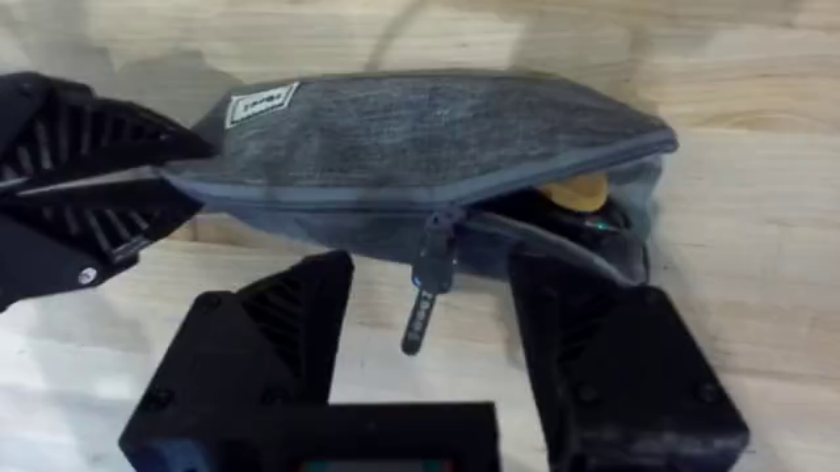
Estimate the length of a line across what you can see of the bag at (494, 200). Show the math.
Real size ≈ 18.7 cm
Opposite edges: (229, 212), (650, 194)
Size in the image = √((650 - 229)² + (212 - 194)²) = 421 px
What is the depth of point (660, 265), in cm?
26.0
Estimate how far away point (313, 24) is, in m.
0.252
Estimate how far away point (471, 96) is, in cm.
19.5
